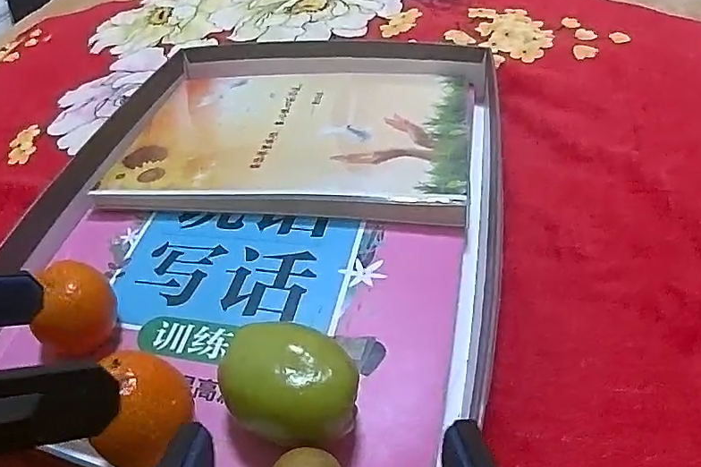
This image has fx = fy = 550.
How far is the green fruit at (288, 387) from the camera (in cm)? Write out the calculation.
Real size ≈ 3.9 cm
Endpoints: (288, 323), (288, 445)
Size in pixels = 445 - 323 = 122 px
Distance from the camera = focal length · real size / size in pixels = 550 · 3.9 / 122 = 17.6 cm
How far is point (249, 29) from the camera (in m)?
0.43
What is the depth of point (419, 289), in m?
0.23
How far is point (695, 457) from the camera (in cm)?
15.8
